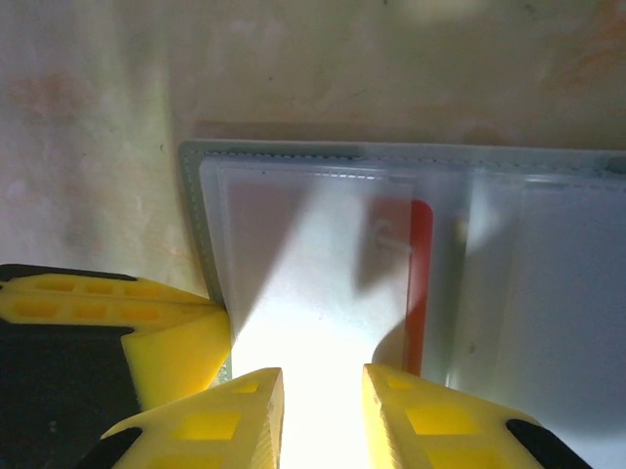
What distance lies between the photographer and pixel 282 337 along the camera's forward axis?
0.11 meters

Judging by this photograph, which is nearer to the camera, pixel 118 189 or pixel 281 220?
pixel 281 220

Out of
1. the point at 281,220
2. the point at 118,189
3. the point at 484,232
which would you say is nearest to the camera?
the point at 484,232

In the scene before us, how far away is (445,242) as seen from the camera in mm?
77

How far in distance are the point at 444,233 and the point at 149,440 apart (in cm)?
6.4

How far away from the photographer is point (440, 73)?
0.07 m

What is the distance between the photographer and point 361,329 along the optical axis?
0.09 meters

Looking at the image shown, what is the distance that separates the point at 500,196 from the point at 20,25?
189 millimetres

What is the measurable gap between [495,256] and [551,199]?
1.4 centimetres

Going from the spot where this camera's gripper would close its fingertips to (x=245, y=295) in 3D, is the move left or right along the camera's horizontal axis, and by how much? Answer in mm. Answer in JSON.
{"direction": "left", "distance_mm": 23}

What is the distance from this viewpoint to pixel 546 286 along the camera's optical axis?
69mm

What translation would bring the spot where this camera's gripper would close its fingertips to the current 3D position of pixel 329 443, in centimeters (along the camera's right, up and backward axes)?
(0.2, -2.5, -1.9)

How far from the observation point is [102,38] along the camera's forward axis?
126mm

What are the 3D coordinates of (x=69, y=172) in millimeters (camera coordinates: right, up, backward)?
(-108, 27, -165)

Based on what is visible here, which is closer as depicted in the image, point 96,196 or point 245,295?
point 245,295

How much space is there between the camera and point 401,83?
7.9cm

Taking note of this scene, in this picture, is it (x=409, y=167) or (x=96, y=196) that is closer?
(x=409, y=167)

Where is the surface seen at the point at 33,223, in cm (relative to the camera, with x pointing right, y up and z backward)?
(-15.2, 0.6, -20.3)

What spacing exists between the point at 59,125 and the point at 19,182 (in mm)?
65

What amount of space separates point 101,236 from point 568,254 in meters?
0.17

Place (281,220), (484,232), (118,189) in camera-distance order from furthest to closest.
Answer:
(118,189) > (281,220) > (484,232)

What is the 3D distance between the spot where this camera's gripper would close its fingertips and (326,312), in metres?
0.02

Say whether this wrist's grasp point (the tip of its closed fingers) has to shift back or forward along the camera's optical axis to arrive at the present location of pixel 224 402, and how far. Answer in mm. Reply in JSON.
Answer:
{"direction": "back", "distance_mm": 20}

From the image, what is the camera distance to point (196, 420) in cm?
7.1

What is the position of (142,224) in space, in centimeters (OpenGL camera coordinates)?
(-6.7, 0.4, -14.6)

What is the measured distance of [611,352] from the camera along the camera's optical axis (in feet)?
0.23
